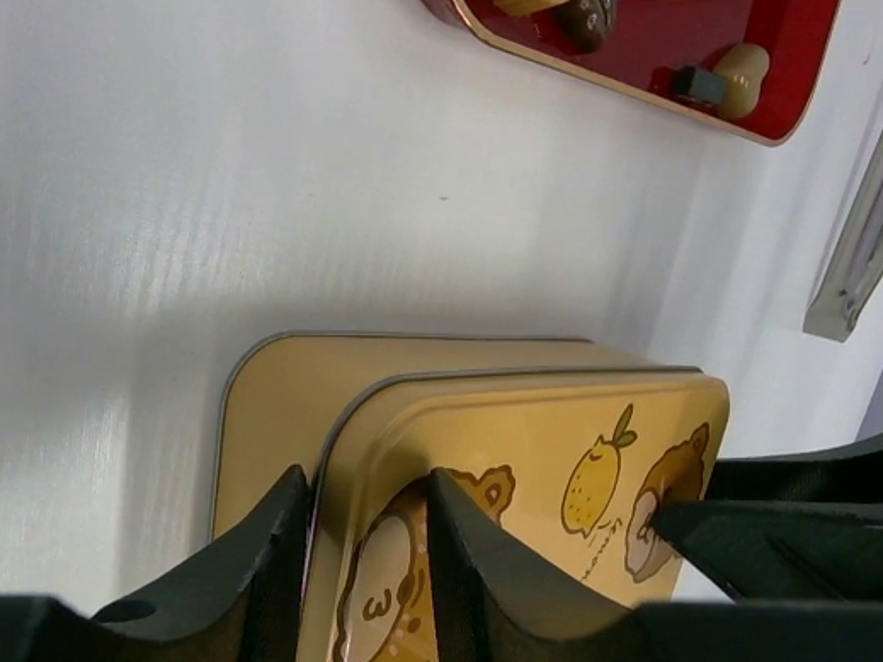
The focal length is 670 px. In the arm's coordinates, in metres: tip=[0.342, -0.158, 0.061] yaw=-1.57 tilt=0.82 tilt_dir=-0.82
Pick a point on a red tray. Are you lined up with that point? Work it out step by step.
Red tray: at (667, 31)
Spot straight below the gripper: (364, 487)
Error right in the picture ≈ 0.176 m
Error up in the picture ≈ 0.115 m
Picture right, in the arm's axes = (cos(yaw), sin(yaw)) = (cos(-1.57), sin(-1.57)) = (0.001, -1.000)
Picture up, in the arm's axes = (-sin(yaw), cos(yaw)) = (1.000, 0.001)
Move = error right * picture right + error up * picture up = 0.176 * (0.001, -1.000) + 0.115 * (1.000, 0.001) = (0.115, -0.176) m
New position = tip + move = (0.342, -0.158) + (0.115, -0.176) = (0.457, -0.334) m
Distance to move = sqrt(0.115^2 + (-0.176)^2) = 0.210 m
Lined up (within 0.02 m)? 0.210 >= 0.02, so no
